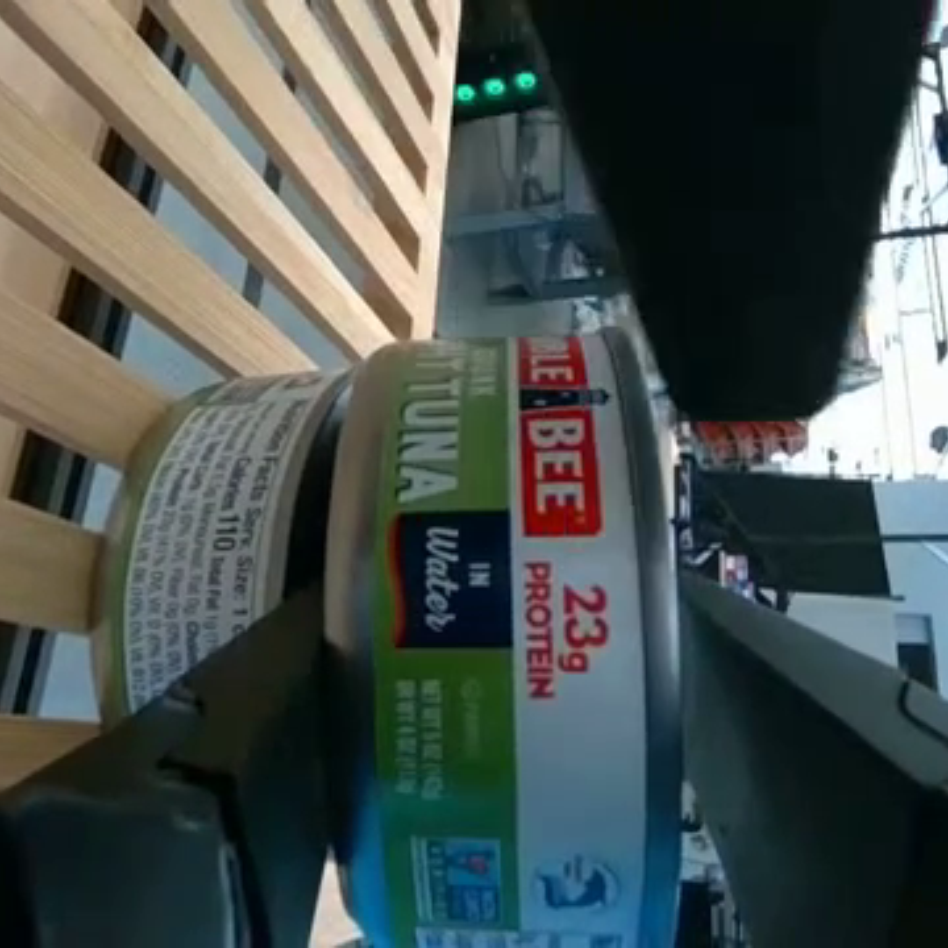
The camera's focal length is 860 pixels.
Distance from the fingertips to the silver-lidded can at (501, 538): 0.024 m.
